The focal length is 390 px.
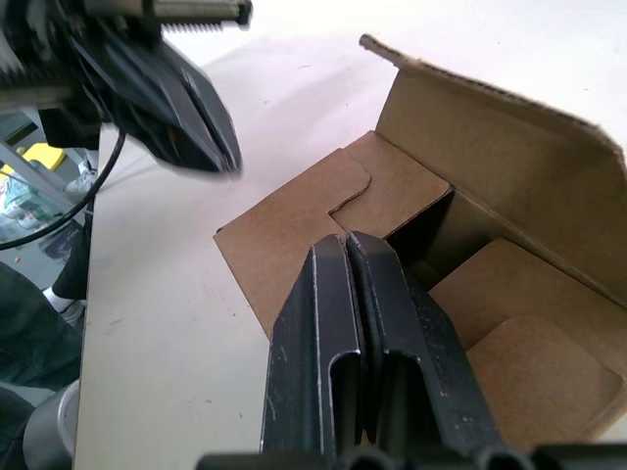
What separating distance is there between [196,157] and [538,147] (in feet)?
0.283

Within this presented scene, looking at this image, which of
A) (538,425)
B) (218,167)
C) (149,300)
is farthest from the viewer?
(149,300)

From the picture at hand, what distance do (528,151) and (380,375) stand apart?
62mm

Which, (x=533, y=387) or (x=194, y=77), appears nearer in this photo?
(x=533, y=387)

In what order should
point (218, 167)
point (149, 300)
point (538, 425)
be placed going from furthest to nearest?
point (149, 300) > point (218, 167) > point (538, 425)

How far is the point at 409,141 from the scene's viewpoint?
125 mm

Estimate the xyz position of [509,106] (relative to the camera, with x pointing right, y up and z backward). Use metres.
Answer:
(0.042, 0.027, -0.081)

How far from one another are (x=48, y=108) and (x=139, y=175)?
14.8 cm

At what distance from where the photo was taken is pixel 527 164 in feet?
0.290

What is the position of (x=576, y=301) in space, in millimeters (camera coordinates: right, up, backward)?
(60, -16, -86)

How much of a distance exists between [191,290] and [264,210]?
0.097m

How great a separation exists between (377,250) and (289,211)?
0.151 ft

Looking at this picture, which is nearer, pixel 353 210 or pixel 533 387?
pixel 533 387

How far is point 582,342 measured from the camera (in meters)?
0.081

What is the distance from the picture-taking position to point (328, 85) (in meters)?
0.270

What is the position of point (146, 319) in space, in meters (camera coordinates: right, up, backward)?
(-0.087, -0.046, -0.201)

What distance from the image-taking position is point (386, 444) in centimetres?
6.2

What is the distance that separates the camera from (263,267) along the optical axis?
0.114 meters

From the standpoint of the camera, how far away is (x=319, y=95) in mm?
267

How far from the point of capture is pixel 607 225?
0.078 meters

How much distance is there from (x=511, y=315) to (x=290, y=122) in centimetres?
20.3

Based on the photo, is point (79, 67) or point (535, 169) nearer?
point (535, 169)

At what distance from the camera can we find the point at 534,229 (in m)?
0.095
